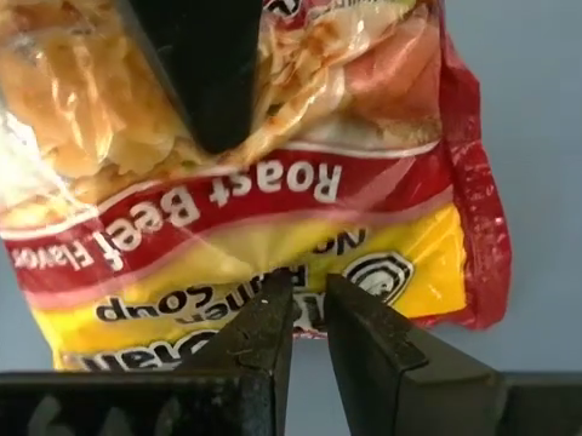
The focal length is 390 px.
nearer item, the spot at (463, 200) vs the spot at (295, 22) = spot at (295, 22)
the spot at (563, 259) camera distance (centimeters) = 12.2
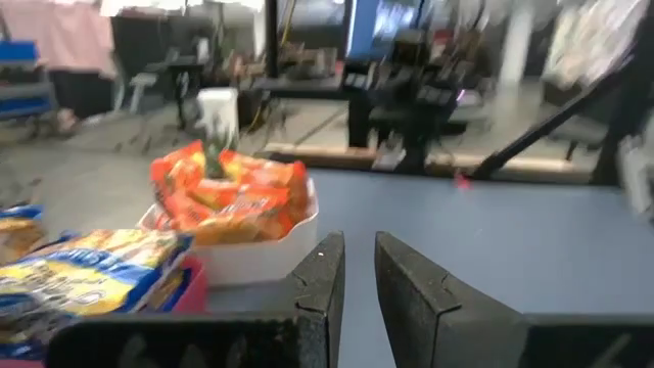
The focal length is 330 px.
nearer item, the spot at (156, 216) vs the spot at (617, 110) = spot at (156, 216)
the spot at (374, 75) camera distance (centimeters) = 51.4
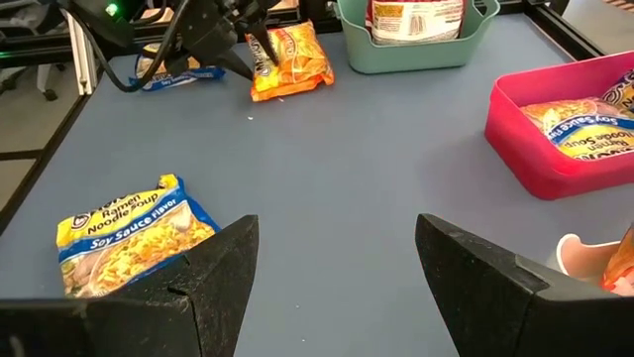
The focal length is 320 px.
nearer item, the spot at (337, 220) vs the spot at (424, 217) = spot at (424, 217)
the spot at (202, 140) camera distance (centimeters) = 40.8
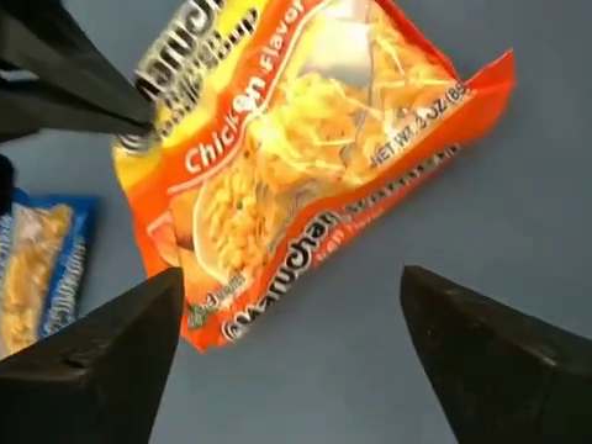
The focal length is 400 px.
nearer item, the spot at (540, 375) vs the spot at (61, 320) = spot at (540, 375)
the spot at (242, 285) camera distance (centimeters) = 14.4
